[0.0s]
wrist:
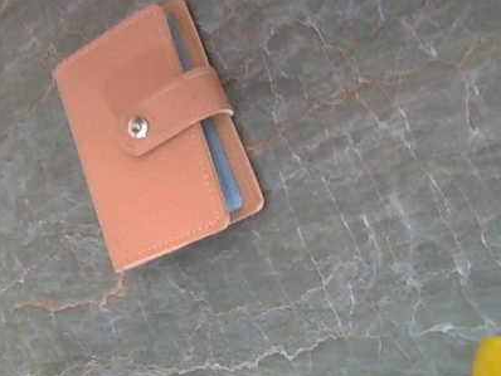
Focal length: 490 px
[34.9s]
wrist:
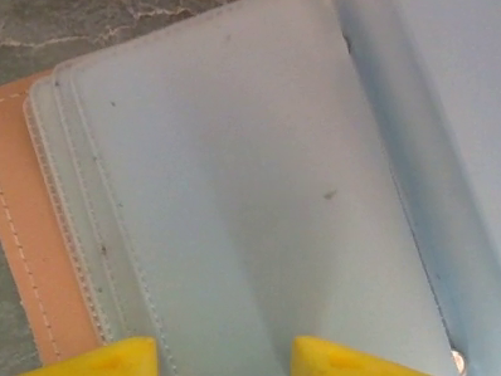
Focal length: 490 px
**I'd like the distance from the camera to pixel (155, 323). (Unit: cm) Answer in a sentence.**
From the look of it, pixel (155, 323) is 9.5 centimetres from the camera.

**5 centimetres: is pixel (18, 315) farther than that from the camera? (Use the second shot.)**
Yes

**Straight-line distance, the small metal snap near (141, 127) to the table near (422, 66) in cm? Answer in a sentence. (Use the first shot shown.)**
The small metal snap near (141, 127) and the table near (422, 66) sit about 11.1 centimetres from each other.

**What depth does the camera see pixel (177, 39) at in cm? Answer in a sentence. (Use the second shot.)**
Pixel (177, 39) lies at roughly 9.5 centimetres from the camera.

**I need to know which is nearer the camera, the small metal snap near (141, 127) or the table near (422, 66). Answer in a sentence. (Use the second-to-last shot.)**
Of the table near (422, 66) and the small metal snap near (141, 127), the one nearer the lens is the table.

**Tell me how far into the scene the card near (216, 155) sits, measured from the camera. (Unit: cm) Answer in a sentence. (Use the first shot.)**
The card near (216, 155) lies at roughly 20.6 centimetres from the camera.

